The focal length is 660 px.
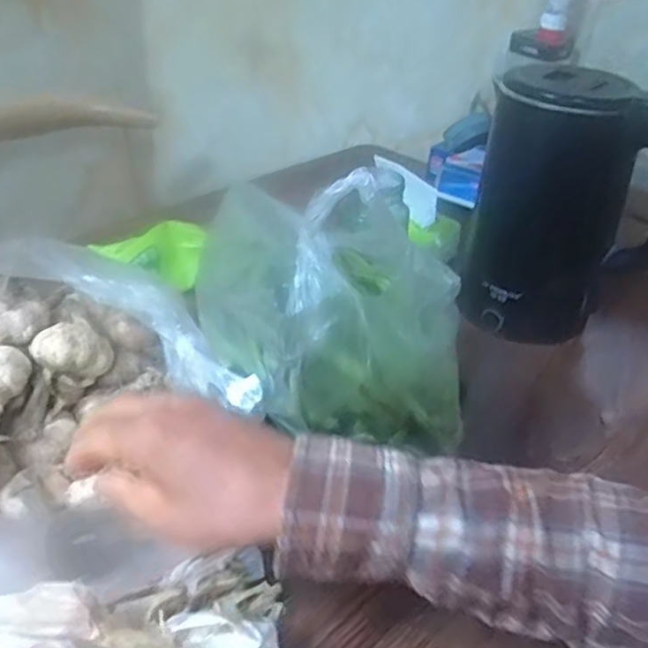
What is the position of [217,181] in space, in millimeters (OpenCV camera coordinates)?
(-235, -317, 1478)

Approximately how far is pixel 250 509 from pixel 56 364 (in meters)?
0.256

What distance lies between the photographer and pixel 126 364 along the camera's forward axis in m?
0.541

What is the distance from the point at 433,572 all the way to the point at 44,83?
4.444 feet

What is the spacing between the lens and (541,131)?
0.581 meters

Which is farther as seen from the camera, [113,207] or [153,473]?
[113,207]

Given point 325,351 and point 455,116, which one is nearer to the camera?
point 325,351

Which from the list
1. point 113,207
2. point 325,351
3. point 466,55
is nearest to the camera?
point 325,351

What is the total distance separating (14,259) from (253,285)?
6.58 inches

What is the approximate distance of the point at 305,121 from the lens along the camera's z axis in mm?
1257

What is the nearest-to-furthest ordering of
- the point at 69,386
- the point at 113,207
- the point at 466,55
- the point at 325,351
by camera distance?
the point at 325,351 → the point at 69,386 → the point at 466,55 → the point at 113,207

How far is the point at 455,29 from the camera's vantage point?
3.145ft

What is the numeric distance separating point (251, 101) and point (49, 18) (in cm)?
42.6

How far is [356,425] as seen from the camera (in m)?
0.415

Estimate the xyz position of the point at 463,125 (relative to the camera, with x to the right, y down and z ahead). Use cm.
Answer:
(20.5, -29.0, 95.5)

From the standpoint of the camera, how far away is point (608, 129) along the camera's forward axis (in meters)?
0.563

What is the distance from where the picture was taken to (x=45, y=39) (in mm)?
1326

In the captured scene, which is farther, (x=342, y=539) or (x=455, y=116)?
(x=455, y=116)

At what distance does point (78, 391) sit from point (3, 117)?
0.784 metres

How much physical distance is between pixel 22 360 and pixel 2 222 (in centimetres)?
99.2

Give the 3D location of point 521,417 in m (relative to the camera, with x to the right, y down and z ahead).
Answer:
(0.177, 0.084, 0.590)

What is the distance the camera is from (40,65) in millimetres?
1339

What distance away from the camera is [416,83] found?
41.82 inches
